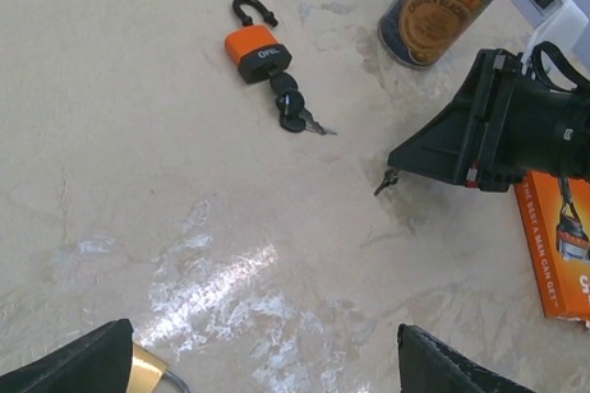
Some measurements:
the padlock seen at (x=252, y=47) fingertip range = 33.1 centimeters
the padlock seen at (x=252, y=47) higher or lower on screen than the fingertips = higher
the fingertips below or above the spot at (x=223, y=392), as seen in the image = above
